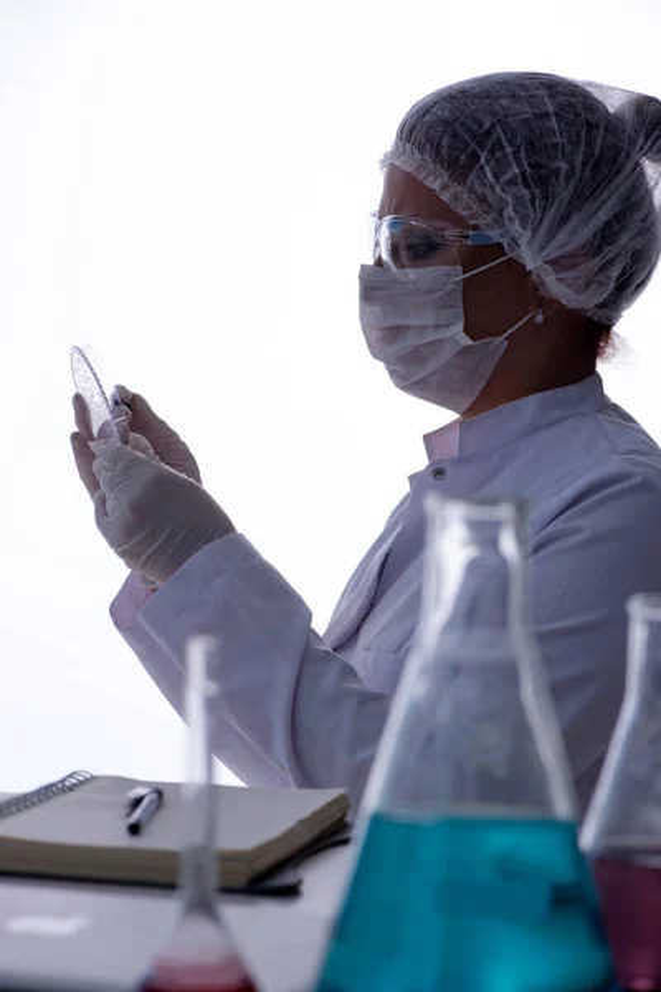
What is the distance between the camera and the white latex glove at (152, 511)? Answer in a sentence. It's about 1.35 m away.
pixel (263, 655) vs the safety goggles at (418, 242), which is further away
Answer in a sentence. It would be the safety goggles at (418, 242).
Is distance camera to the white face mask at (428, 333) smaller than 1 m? no
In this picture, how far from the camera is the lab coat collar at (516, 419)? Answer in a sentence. I'd say 1.57 m.
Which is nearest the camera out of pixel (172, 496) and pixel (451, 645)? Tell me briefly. Looks like pixel (451, 645).
